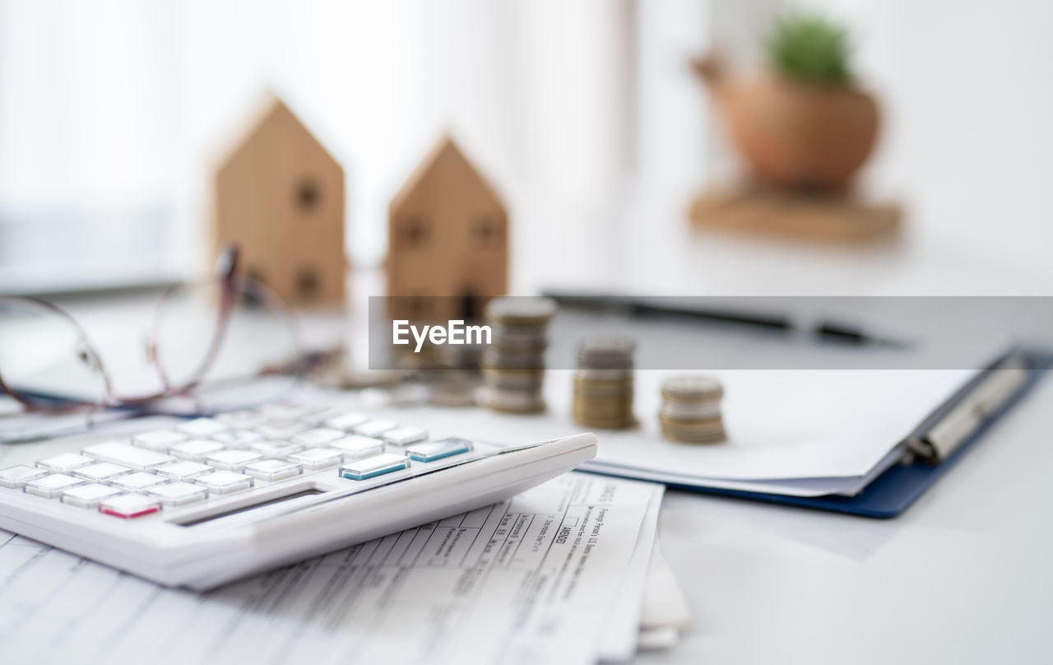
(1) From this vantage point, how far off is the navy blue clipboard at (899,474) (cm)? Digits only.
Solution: 44.1
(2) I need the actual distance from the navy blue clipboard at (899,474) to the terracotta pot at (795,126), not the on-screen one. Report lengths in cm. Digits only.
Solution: 45.5
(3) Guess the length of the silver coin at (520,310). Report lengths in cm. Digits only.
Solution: 2.2
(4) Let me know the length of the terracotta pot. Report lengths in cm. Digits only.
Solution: 11.2
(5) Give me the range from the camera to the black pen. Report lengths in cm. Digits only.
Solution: 60.4
